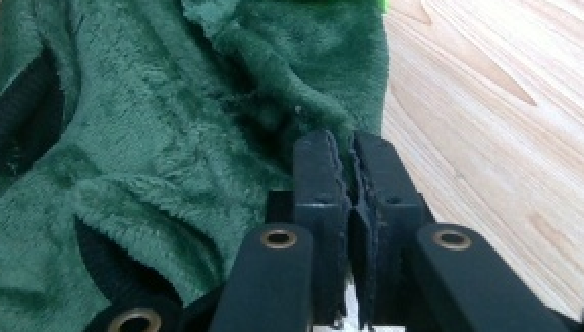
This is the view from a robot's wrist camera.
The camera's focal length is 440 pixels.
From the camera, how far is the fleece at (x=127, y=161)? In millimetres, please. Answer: 126 millimetres
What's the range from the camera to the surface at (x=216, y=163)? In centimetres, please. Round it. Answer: 11 centimetres
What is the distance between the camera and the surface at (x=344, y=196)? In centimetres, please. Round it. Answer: 9 centimetres
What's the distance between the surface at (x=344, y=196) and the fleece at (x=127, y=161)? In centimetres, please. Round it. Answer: 7 centimetres
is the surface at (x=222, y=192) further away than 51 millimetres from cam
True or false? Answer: true
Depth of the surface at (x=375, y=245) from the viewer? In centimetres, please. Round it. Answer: 8 centimetres
